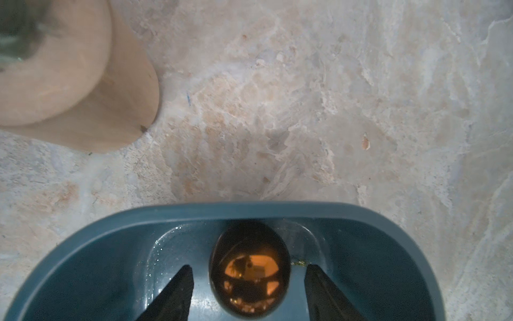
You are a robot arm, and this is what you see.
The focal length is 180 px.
> Quick one: gripper-relative move to the shiny copper-bronze ball ornament, all three components?
Right by 0.0 cm / up by 0.9 cm / forward by 0.0 cm
